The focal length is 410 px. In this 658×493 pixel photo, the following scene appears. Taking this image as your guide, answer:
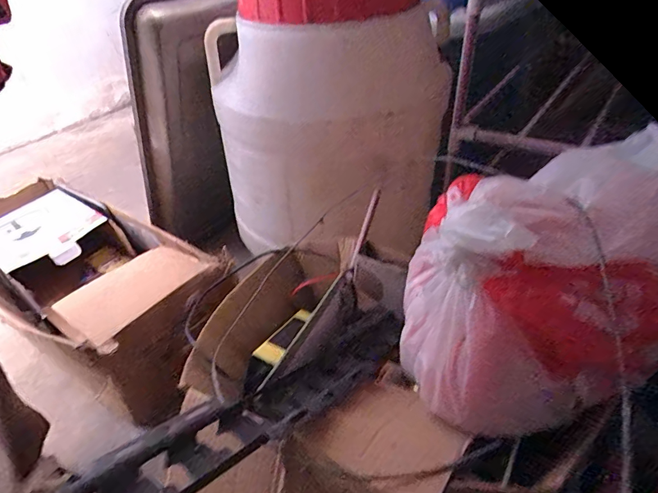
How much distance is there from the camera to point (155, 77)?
65.1 cm

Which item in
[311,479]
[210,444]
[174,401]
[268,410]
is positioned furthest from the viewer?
[174,401]

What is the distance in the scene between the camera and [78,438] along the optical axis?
2.244 feet

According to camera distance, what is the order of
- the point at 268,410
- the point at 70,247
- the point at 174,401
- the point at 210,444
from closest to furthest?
the point at 210,444 < the point at 268,410 < the point at 174,401 < the point at 70,247

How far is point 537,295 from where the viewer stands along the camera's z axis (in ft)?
1.091

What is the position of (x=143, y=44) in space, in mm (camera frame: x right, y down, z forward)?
(-285, -309, 615)

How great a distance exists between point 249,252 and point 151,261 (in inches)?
7.75

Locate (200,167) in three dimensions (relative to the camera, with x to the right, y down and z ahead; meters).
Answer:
(-0.248, -0.152, 0.779)

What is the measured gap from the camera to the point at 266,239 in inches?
27.36

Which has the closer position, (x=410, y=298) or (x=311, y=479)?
(x=410, y=298)

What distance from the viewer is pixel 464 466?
34.1cm

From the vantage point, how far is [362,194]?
1.917 feet

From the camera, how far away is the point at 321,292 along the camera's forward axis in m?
0.625

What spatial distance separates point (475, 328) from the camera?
344mm

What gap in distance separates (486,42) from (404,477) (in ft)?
1.361

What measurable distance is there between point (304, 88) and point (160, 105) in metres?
0.298

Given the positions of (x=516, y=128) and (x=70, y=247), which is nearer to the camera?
(x=516, y=128)

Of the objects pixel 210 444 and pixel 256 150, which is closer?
pixel 210 444

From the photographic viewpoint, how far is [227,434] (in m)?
0.345

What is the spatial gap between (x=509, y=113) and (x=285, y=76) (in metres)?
0.282

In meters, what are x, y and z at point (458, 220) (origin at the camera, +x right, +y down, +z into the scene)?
(0.088, -0.018, 0.290)

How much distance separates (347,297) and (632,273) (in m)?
0.325

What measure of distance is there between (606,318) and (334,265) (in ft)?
1.144
